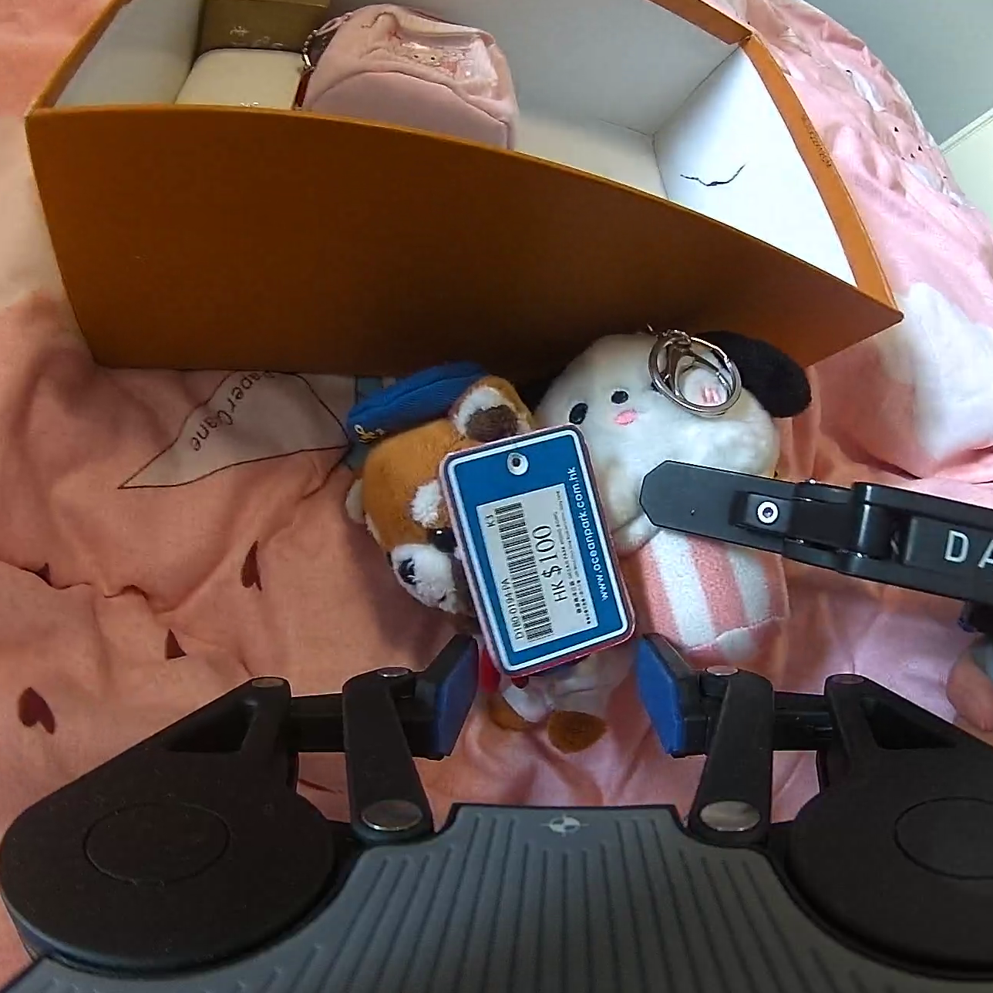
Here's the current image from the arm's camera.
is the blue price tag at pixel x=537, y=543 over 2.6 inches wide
No

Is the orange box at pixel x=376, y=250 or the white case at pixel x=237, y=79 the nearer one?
Going with the orange box.

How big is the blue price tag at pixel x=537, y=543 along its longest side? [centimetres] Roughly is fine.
Approximately 6 centimetres.

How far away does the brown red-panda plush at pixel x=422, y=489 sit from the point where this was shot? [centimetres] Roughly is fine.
Approximately 16 centimetres.

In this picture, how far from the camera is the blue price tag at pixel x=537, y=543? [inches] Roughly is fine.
About 6 inches.

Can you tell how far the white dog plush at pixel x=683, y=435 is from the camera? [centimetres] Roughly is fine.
17 centimetres, roughly.

